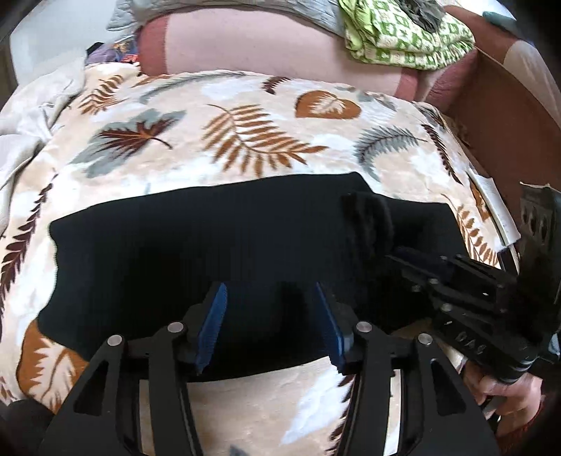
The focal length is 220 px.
(1) Need depth of the black pants located at (210, 253) from the camera. Tell me briefly.
Solution: It's 14.9 cm away.
(2) Let me know the depth of the leaf-print blanket located at (245, 133). Tell me briefly.
Solution: Depth: 25.4 cm.
(3) Between pixel (419, 260) and the pink bolster located at (263, 46), what's closest to the camera? Tell me briefly.
Solution: Pixel (419, 260), by the look of it.
(4) Pixel (232, 113) vs pixel (154, 209), which is nearer the lens? Tell me briefly.
Solution: Pixel (154, 209) is closest.
(5) What is the depth value of pixel (397, 296)? Tell me briefly.
Solution: 15.8 cm.
(6) Estimate how far from the lens pixel (353, 351) is. Tell me briefly.
Solution: It's about 6.7 cm away.
(7) distance the pink bolster located at (263, 46) and the leaf-print blanket located at (245, 133)
Tell me briefly.
Solution: Around 32.3 cm, point to point.
(8) Judging from the image, how far is pixel (419, 260) from the black pants located at (210, 253)? Tell me briefly.
Solution: My estimate is 15.6 cm.
